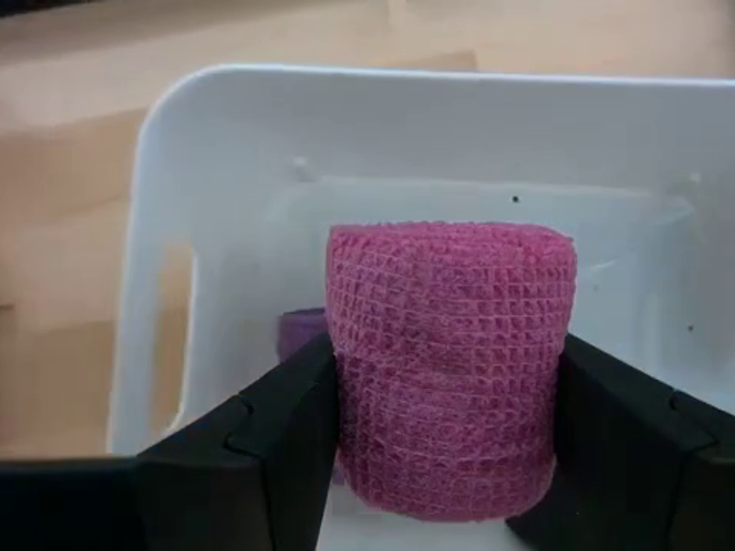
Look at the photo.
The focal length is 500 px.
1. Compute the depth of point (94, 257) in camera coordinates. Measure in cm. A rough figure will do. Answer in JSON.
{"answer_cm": 22}
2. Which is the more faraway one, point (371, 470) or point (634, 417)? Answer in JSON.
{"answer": "point (371, 470)"}
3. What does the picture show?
A black gripper holds a rolled pink textured cloth over a white plastic bin with a purple item in it, on a light wooden surface.
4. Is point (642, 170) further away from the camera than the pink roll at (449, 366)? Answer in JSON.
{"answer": true}
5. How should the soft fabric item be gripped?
Gently, from both sides
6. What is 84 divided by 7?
12
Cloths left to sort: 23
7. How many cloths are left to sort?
There are 23 cloths left to sort.
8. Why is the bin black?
The bin is actually white, not black.
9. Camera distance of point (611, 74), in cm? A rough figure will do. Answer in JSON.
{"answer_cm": 20}
